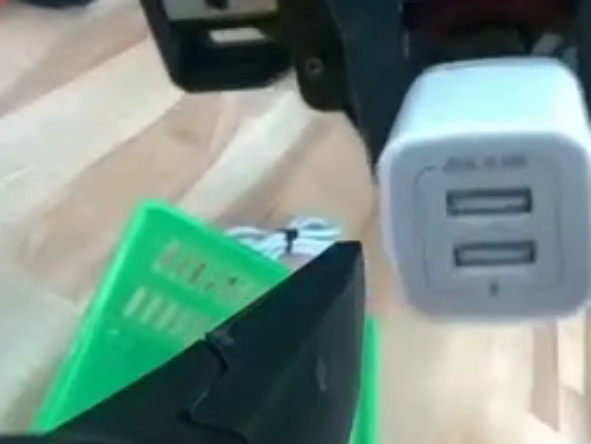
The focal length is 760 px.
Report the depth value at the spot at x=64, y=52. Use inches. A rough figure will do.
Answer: 18
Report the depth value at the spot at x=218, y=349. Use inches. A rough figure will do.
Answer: 3
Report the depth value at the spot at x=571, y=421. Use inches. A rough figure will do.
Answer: 19
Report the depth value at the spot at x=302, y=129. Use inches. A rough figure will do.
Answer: 21
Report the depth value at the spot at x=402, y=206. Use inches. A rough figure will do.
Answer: 4
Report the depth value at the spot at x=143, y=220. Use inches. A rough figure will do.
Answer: 12
